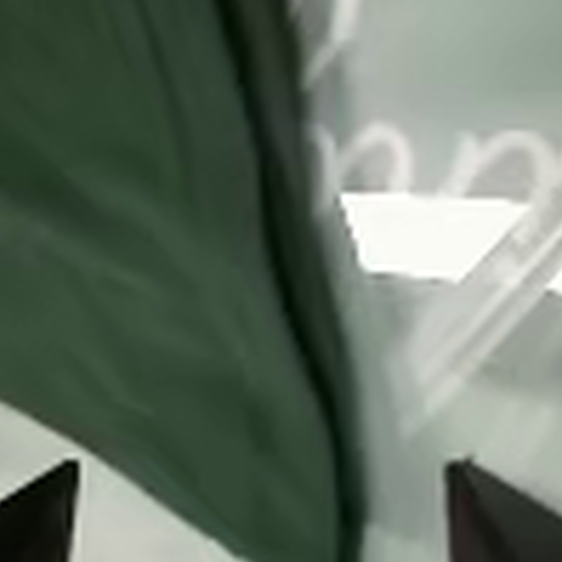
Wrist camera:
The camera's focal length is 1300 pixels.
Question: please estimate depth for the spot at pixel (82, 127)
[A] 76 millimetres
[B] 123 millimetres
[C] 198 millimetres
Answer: C

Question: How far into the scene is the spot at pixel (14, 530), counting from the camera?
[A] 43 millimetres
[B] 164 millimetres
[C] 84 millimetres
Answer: B

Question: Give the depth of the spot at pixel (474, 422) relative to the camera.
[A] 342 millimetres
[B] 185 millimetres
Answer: B

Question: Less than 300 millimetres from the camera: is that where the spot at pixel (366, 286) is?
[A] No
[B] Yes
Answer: B

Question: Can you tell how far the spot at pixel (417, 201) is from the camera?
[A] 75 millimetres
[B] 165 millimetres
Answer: B

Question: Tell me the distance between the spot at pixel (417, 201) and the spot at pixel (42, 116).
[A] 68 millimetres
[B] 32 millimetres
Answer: A

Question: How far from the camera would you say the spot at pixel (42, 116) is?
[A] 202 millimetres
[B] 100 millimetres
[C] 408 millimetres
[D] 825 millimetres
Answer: A

